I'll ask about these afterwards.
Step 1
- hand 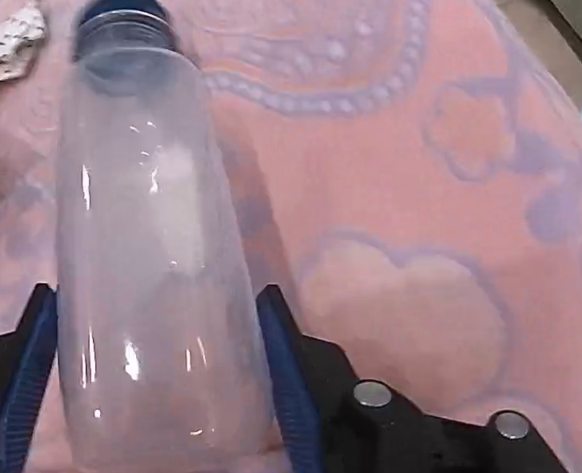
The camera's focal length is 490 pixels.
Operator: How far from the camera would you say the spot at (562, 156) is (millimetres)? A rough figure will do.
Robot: 134 mm
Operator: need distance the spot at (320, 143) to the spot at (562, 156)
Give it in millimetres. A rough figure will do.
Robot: 80 mm
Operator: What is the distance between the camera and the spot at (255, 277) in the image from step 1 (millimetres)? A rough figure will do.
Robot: 147 mm
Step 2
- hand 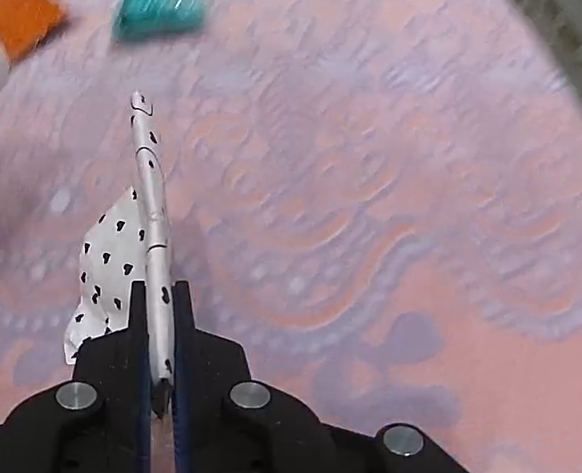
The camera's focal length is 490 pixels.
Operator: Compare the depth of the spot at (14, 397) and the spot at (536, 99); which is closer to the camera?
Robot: the spot at (14, 397)
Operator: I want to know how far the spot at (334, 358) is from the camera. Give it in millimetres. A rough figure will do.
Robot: 164 mm
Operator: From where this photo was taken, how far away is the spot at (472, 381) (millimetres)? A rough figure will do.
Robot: 158 mm
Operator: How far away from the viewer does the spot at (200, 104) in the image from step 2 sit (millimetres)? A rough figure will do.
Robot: 236 mm
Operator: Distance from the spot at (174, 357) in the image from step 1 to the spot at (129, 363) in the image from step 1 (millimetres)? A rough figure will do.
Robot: 9 mm
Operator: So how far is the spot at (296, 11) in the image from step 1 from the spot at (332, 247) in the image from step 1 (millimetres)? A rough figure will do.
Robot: 101 mm
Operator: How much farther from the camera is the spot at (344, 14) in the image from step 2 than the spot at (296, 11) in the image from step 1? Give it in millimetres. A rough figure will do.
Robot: 98 mm
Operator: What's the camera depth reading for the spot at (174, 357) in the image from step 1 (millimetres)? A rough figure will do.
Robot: 97 mm
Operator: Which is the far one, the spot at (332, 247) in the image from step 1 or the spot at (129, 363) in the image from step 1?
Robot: the spot at (332, 247) in the image from step 1
